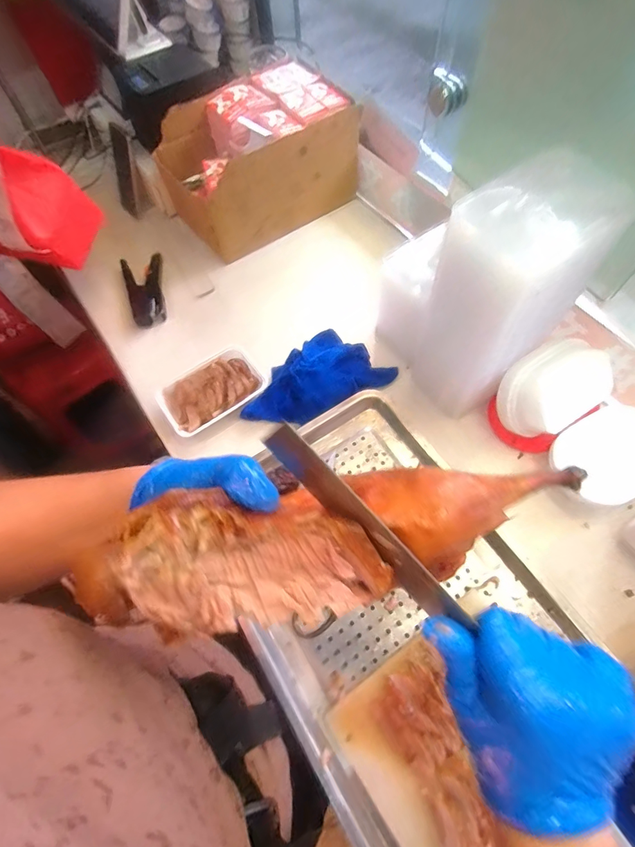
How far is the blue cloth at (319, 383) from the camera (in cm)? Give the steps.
Endpoints: (240, 413), (369, 353)
Actual size: about 23.3 cm
Size in pixels = sqrt((369 - 240)^2 + (413 - 353)^2) = 142 px
Focal length: about 410 px
Depth = focal length * actual size / size in pixels = 410 * 23.3 / 142 = 67.3 cm
